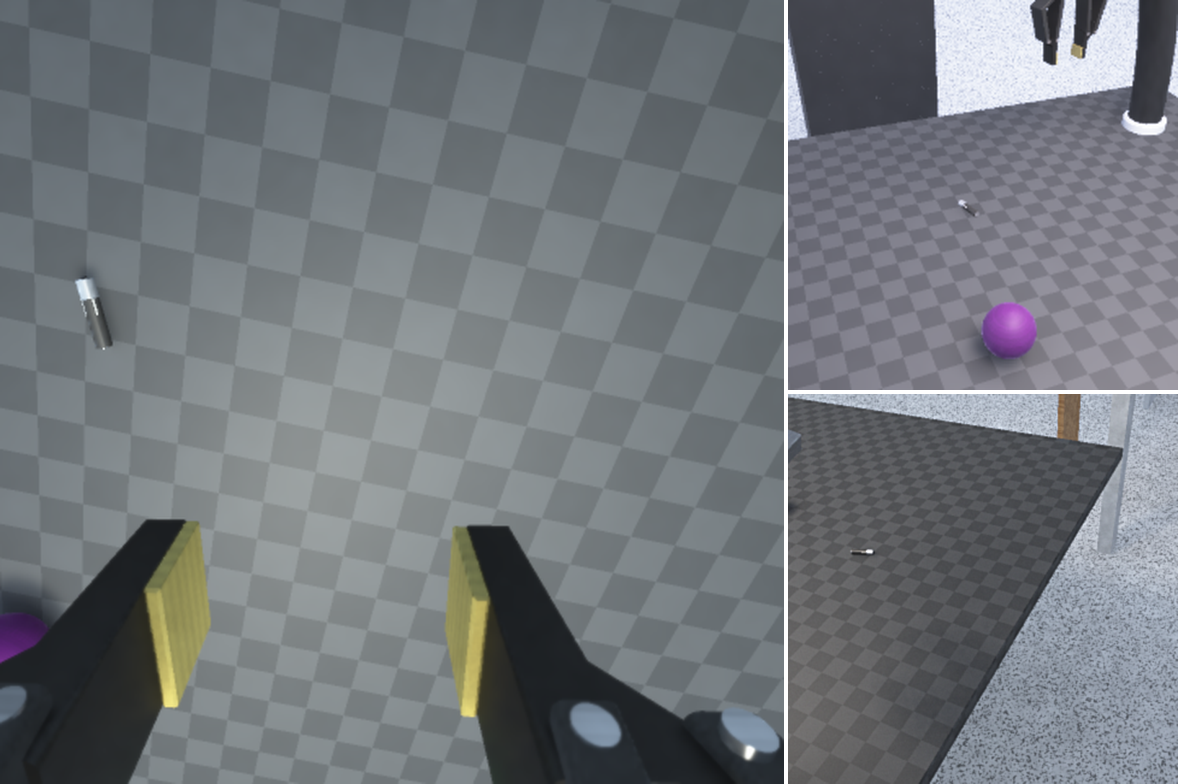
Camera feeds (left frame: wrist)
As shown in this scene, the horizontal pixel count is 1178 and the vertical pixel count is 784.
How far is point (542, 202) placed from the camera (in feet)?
0.949

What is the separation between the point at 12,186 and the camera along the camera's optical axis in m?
0.273

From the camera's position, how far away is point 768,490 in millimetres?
359

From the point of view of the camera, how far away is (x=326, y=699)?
419mm

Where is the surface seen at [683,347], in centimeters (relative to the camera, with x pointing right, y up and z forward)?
(18.0, 2.8, 32.2)

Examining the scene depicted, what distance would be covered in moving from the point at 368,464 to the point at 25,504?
262mm

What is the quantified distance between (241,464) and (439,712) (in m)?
0.284

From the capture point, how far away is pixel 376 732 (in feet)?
1.424

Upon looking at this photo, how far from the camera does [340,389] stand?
0.323 metres

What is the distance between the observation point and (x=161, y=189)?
27.7 centimetres

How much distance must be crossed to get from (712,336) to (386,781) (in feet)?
1.534

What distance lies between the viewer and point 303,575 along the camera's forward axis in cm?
37.4

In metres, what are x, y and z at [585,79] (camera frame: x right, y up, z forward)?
(0.101, 0.166, 0.269)

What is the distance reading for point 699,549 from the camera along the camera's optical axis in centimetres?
37.5

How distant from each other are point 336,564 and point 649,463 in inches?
9.20

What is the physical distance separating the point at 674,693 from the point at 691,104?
1.426 feet

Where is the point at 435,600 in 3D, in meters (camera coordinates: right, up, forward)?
(0.032, -0.163, 0.385)
